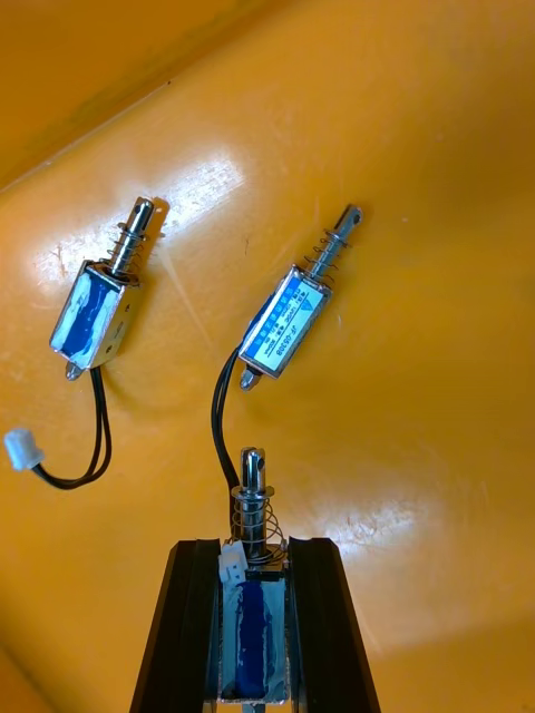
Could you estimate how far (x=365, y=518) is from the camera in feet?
0.508

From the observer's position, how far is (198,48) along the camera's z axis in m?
0.115

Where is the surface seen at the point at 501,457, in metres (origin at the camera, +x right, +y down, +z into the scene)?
(0.080, 0.037, 0.143)

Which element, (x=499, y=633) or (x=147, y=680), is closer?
(x=147, y=680)

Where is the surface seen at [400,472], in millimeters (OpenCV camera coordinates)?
(49, 43, 148)

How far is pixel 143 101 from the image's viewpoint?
0.405 ft

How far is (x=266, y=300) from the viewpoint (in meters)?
0.136

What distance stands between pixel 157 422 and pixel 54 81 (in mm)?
104

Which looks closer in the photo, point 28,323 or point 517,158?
point 517,158

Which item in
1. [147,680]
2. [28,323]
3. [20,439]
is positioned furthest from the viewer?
[28,323]

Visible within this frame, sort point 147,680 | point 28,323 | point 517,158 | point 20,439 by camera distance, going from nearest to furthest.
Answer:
point 147,680 → point 20,439 → point 517,158 → point 28,323

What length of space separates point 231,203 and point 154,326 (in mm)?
46

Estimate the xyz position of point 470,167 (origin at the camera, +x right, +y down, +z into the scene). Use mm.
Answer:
(59, -49, 120)

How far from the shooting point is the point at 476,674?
17.0 centimetres

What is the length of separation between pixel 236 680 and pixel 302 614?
2.4 centimetres

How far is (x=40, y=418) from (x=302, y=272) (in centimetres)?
10.7

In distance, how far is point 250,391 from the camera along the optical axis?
0.145 m

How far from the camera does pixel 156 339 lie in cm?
14.4

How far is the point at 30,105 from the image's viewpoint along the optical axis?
0.108 metres

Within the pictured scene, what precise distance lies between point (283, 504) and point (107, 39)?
0.147 meters

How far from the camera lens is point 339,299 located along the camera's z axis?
0.439ft

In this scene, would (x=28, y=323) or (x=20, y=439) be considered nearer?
(x=20, y=439)
